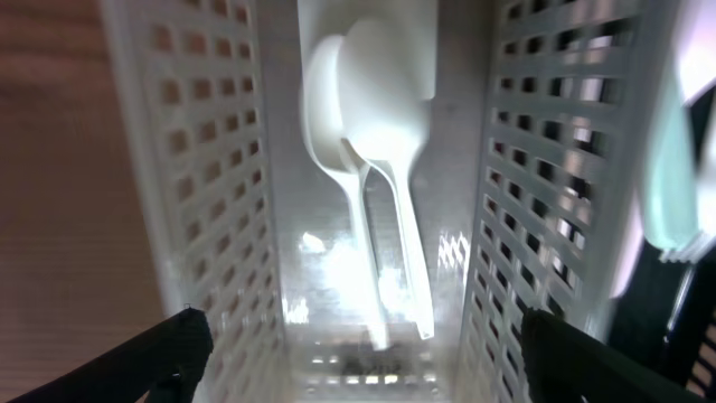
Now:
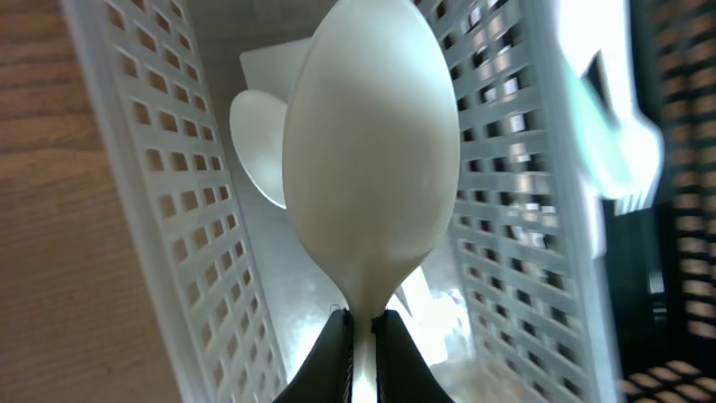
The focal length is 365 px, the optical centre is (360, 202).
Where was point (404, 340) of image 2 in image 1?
on the gripper
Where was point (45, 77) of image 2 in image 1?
out of view
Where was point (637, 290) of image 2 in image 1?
[647, 334]
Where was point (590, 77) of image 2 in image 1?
[693, 112]
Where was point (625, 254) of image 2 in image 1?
[651, 300]
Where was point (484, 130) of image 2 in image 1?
[539, 165]
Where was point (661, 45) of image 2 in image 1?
out of view
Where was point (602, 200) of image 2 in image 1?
[648, 244]
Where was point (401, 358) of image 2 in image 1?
on the gripper
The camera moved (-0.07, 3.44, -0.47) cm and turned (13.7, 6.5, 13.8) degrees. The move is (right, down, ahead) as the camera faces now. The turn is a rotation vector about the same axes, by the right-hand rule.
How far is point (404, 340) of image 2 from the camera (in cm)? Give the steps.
In image 1: it moves with the camera, so can't triangulate
Depth by eye ≈ 7.7 cm
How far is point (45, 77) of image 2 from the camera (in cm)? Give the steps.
In image 1: out of view, so can't triangulate
Depth by eye ≈ 16.3 cm
